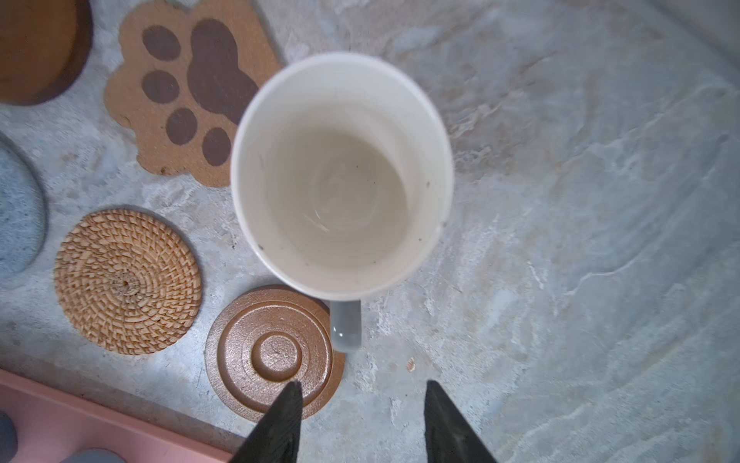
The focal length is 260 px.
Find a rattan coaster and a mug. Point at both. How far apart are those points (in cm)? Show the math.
Rattan coaster: pixel (127, 277), depth ≈ 19.8 cm
Mug: pixel (343, 172), depth ≈ 19.3 cm
Difference across the image ≈ 18.0 cm
Depth difference = 19.8 − 19.3 = 0.5 cm
Distance = √(difference across the image² + depth difference²) = √(18.0² + 0.5²) = 18.0 cm
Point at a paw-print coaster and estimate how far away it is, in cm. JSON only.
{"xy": [199, 58], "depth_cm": 17.8}
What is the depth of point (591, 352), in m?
0.23
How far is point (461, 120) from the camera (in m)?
0.20
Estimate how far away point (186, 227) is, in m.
0.20
